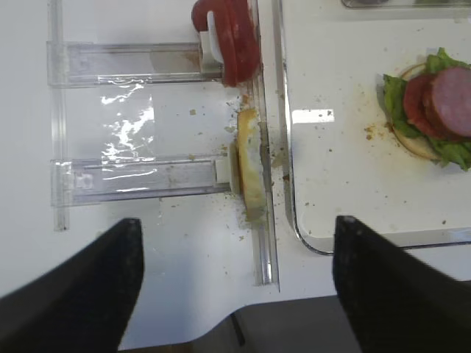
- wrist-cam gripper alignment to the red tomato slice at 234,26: Left: 0.001 meters, then up: 0.064 meters.
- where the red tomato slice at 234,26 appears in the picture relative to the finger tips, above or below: Above.
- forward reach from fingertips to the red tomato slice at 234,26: 0.193 meters.
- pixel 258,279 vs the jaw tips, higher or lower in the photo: Lower.
